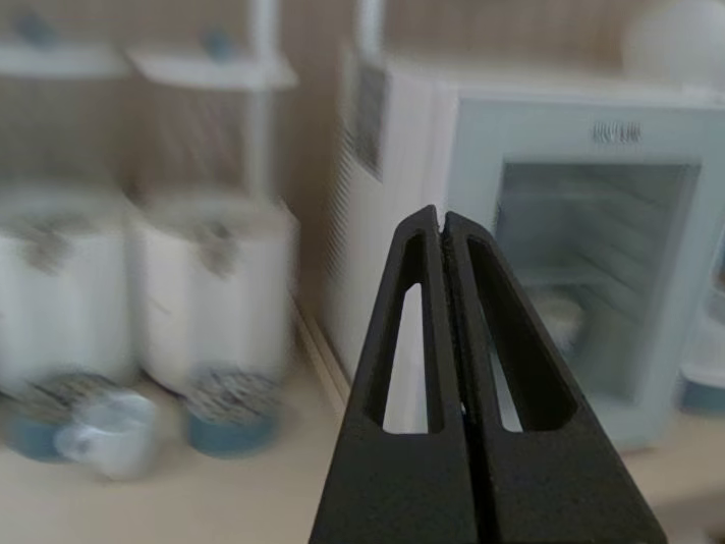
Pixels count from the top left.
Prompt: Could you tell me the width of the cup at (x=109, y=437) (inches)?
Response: That'd be about 3.8 in.

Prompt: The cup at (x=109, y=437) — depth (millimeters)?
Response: Maybe 711 mm.

